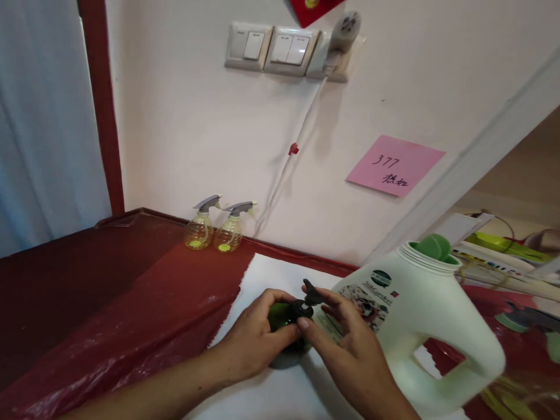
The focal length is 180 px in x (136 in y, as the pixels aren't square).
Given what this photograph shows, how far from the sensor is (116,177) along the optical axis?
0.52 meters

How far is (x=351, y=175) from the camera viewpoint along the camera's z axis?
475 millimetres

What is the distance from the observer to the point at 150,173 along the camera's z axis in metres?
0.51

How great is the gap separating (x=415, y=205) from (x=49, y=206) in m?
0.85

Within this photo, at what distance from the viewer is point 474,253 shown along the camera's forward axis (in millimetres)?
715

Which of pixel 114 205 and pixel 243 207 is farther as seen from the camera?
pixel 114 205

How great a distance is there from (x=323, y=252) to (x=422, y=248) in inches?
13.78

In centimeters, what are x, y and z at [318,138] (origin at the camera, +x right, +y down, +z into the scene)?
(8.2, -21.4, 43.6)

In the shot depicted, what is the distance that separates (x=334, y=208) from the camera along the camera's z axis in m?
0.52

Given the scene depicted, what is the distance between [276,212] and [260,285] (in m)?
0.25

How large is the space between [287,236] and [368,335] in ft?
1.21

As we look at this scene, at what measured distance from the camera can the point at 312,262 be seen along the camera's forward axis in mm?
567

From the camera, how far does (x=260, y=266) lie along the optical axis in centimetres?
47.6

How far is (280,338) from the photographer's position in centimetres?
22.5

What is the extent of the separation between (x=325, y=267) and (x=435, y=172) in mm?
402

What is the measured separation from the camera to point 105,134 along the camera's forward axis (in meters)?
0.45

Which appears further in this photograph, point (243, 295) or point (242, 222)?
point (242, 222)

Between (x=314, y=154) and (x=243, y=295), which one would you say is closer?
(x=243, y=295)

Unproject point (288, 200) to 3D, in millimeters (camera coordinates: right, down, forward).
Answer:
(19, -35, 515)

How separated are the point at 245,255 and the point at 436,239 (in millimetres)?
396

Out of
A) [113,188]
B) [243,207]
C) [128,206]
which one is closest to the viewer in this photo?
[243,207]

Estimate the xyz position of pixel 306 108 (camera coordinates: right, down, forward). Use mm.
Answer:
(52, -284, 405)

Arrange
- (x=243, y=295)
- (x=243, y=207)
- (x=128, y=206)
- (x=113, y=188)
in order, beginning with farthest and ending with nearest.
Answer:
(x=128, y=206) → (x=113, y=188) → (x=243, y=207) → (x=243, y=295)
